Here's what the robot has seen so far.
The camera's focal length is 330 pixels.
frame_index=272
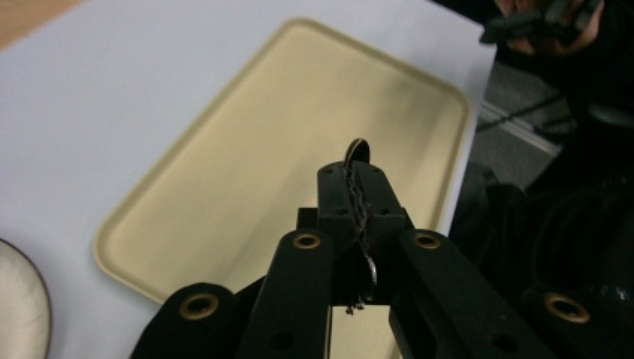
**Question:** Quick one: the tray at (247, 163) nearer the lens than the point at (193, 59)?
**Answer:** yes

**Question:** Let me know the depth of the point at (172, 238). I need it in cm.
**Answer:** 27.8 centimeters

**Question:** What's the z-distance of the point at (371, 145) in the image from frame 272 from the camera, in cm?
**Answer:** 36.7 centimeters

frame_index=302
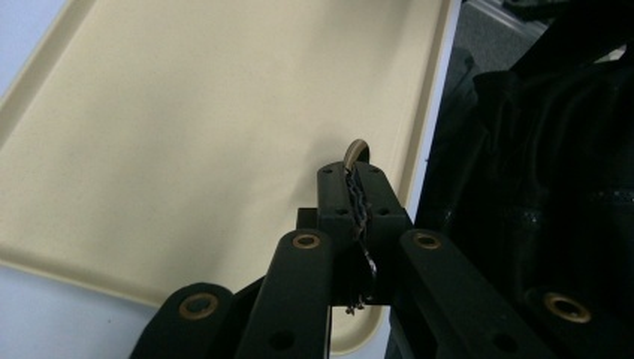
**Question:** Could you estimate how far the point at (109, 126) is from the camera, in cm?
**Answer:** 21.4 centimeters

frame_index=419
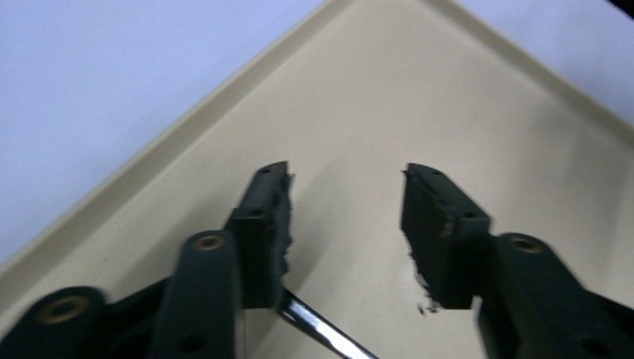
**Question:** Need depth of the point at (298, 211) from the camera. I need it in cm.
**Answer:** 15.1 centimeters

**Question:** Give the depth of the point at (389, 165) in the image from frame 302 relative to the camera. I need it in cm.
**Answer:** 25.9 centimeters

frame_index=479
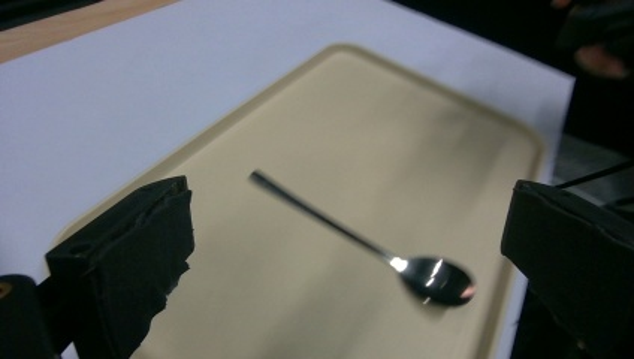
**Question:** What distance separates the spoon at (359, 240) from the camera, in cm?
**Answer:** 24.7 centimeters

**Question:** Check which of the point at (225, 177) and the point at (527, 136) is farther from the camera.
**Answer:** the point at (527, 136)

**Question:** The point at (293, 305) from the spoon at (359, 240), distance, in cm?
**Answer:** 7.0 centimeters

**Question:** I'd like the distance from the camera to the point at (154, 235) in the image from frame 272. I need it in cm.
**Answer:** 27.6 centimeters

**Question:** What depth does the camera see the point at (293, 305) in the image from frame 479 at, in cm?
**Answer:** 21.0 centimeters

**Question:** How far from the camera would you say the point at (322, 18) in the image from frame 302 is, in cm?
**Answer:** 27.7 centimeters

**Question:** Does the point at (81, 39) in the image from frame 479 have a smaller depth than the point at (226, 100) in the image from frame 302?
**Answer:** no

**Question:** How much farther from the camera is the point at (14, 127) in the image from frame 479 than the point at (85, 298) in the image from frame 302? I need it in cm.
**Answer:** 8.0 centimeters

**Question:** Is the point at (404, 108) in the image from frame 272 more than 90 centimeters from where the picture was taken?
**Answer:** no

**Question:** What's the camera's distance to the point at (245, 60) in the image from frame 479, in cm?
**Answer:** 37.8 centimeters

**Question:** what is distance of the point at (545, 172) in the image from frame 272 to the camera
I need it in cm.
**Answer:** 52.3 centimeters

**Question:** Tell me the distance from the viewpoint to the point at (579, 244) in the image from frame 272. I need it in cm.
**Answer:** 29.2 centimeters

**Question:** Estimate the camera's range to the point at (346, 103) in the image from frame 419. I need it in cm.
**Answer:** 18.5 centimeters

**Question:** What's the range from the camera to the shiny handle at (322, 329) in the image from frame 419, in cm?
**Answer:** 13.3 centimeters

